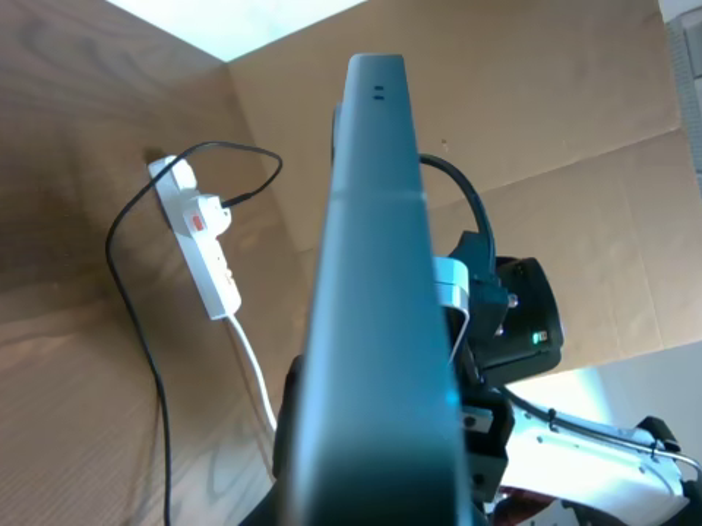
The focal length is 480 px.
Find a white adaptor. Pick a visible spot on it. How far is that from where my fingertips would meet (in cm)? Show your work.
Where the fingertips would meet: pixel (358, 431), depth ~ 9.5 cm
White adaptor: pixel (199, 218), depth ~ 55.9 cm
Ahead = object depth - fingertip depth = 55.9 - 9.5 = 46.4 cm
Right of the fingertips ~ -19.2 cm
Down from the fingertips ~ -8.7 cm
Straight-line distance = sqrt(ahead**2 + right**2 + down**2) = sqrt(46.4**2 + (-19.2)**2 + (-8.7)**2) = 51.0 cm
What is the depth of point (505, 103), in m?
0.880
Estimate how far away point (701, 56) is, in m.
2.865
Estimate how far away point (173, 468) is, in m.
0.453
